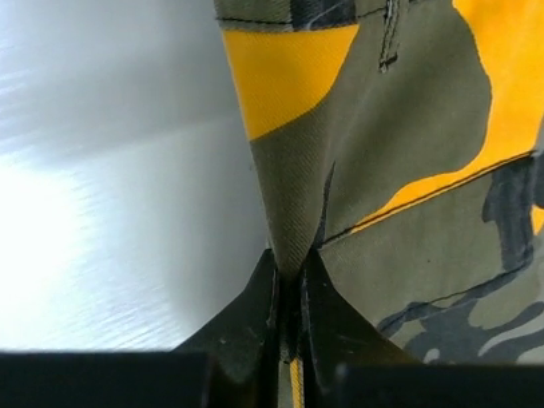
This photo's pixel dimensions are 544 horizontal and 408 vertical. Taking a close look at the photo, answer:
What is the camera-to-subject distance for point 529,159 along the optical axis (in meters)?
0.242

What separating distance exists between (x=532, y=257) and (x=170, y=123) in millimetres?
199

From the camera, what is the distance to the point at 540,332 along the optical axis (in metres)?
0.296

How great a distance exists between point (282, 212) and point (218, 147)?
68mm

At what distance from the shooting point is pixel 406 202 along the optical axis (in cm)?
21.0

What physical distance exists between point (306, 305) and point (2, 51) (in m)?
0.120

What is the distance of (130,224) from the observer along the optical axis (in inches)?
7.62

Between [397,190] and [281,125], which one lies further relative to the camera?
[397,190]

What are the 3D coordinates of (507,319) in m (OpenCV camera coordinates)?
(0.125, 0.061, 0.273)

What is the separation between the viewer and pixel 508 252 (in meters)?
0.254

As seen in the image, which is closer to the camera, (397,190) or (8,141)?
(8,141)

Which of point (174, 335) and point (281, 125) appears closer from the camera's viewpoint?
point (281, 125)

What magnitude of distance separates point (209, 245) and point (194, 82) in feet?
0.214

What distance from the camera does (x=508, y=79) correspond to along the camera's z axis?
0.711 feet

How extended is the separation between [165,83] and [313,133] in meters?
0.066

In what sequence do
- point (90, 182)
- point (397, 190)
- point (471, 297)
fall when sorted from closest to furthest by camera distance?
point (90, 182)
point (397, 190)
point (471, 297)

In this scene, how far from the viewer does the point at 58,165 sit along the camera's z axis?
0.573ft

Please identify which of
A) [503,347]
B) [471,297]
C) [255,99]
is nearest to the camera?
[255,99]

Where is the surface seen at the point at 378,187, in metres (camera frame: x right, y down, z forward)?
(0.041, -0.006, 0.199)

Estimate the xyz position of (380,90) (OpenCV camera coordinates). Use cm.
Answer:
(3.8, -4.0, 18.2)

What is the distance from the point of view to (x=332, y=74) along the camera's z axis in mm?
139

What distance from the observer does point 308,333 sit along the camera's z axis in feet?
0.288

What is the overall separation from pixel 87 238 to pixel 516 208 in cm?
19.2
